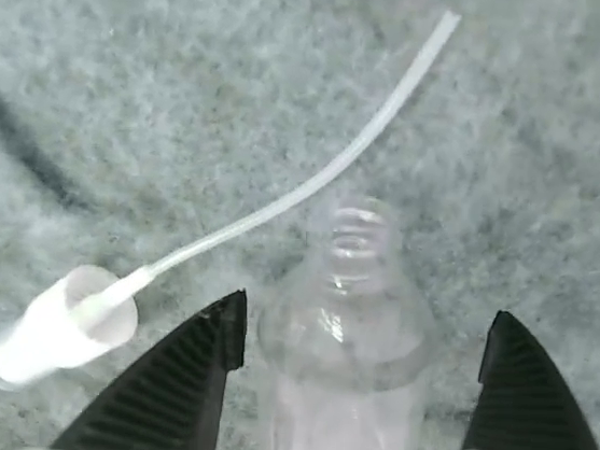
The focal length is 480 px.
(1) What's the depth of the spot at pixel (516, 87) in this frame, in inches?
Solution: 4.6 inches
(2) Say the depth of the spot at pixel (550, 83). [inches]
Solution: 4.6 inches
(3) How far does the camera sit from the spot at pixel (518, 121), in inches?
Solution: 4.7 inches
